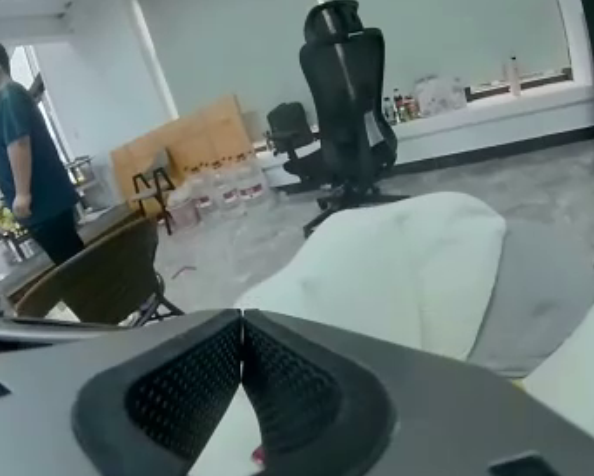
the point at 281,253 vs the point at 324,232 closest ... point at 324,232
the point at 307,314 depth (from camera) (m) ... 0.53
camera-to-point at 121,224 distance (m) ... 2.68
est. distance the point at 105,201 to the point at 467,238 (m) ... 4.10
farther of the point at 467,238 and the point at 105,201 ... point at 105,201
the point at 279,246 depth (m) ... 1.65
